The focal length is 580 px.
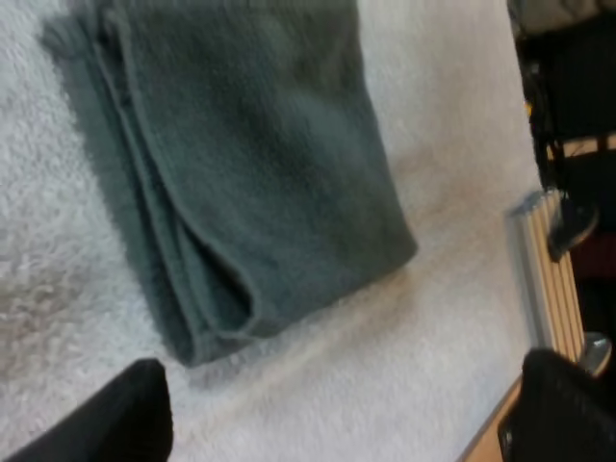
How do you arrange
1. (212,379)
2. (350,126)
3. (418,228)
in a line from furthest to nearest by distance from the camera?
(418,228) > (350,126) > (212,379)

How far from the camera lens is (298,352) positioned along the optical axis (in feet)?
0.910

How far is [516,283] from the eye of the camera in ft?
1.561

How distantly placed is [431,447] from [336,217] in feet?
0.597

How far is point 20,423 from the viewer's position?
0.587 feet

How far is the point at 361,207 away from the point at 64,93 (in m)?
0.135

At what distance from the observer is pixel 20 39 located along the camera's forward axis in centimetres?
18.8

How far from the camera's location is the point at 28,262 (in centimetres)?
18.4

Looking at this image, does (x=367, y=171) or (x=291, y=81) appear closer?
(x=291, y=81)

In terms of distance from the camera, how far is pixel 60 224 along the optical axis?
0.193m

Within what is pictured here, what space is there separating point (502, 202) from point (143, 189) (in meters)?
0.327

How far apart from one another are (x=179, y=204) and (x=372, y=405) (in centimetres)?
16.6

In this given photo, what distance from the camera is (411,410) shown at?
0.349 m

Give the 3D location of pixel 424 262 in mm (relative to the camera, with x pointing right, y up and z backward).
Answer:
(65, -13, -370)

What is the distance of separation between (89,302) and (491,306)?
31.6 cm

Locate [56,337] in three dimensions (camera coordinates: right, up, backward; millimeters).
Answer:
(-85, -31, -189)

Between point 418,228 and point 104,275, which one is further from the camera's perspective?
point 418,228

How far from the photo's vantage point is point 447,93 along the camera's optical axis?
40.8 cm

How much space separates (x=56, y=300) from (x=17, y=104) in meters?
0.063

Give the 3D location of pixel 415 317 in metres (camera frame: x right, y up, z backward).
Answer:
(0.057, -0.046, -0.358)

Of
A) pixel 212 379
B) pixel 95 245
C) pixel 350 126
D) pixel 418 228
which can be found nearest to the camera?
pixel 95 245

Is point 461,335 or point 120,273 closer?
point 120,273

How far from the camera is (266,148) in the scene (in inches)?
9.52
